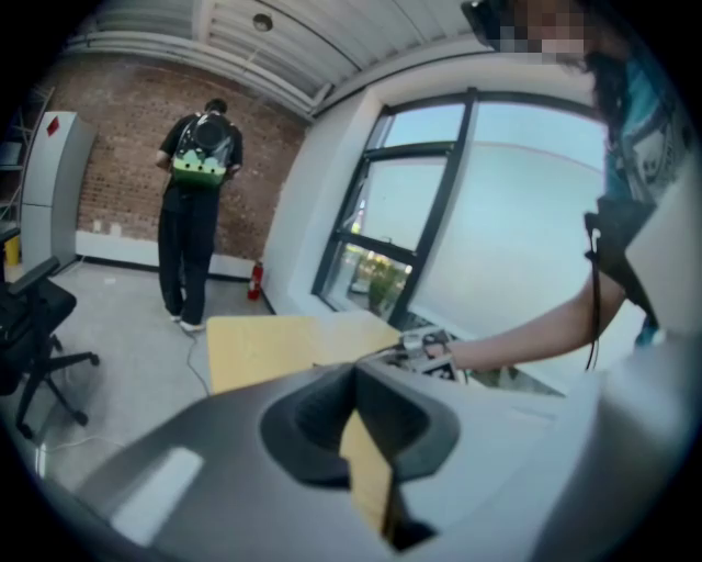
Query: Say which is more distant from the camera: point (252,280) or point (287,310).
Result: Point (252,280).
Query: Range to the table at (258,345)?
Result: 0.32 meters.
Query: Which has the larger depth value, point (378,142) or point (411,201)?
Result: Point (378,142).
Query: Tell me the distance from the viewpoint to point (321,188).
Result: 1.35 meters.
